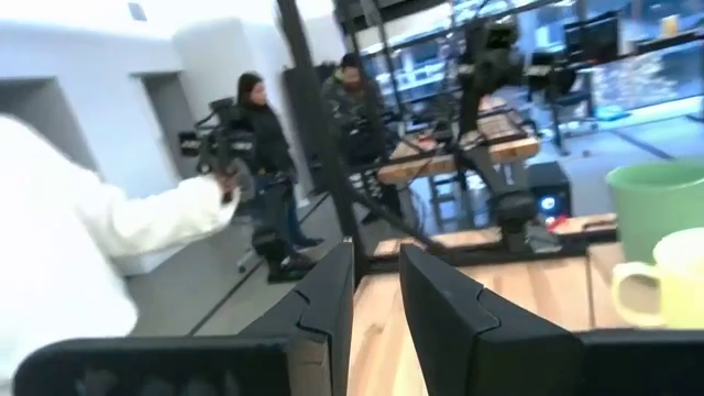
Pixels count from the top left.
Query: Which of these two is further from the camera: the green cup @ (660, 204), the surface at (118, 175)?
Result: the surface at (118, 175)
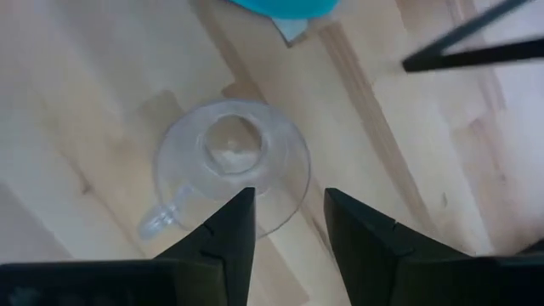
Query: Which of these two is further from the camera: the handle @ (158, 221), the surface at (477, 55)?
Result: the handle @ (158, 221)
